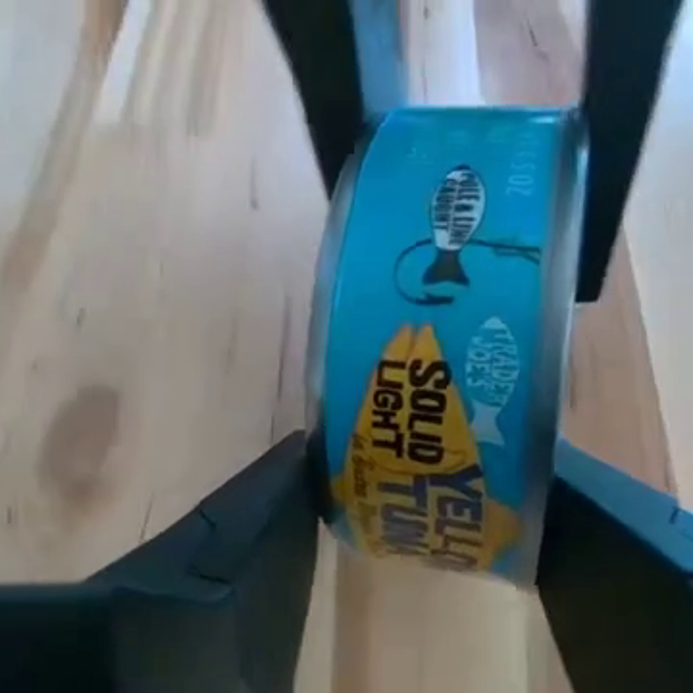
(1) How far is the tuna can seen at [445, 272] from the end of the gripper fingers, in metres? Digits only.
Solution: 0.040
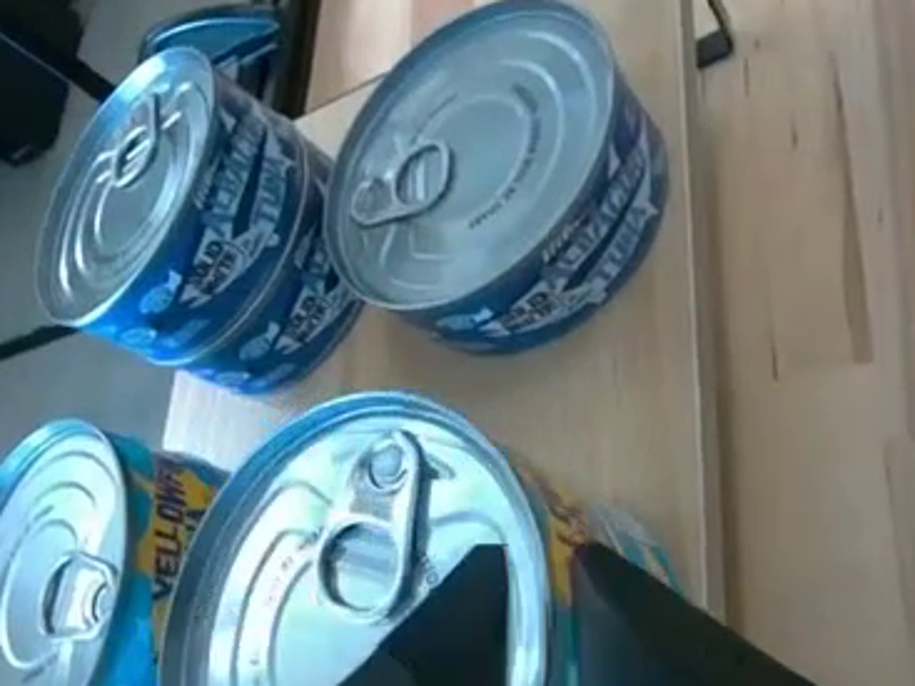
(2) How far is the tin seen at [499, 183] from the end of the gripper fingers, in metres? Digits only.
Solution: 0.111
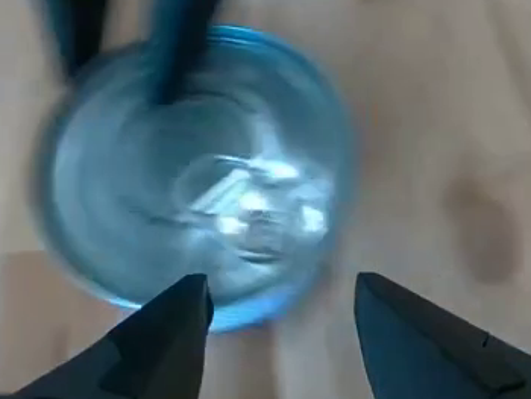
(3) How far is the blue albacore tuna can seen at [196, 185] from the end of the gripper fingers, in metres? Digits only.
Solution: 0.040
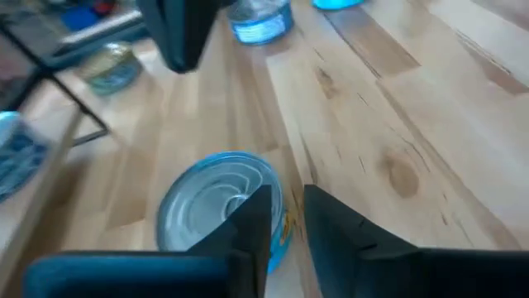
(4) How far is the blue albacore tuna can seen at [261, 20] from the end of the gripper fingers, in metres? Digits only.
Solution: 0.277
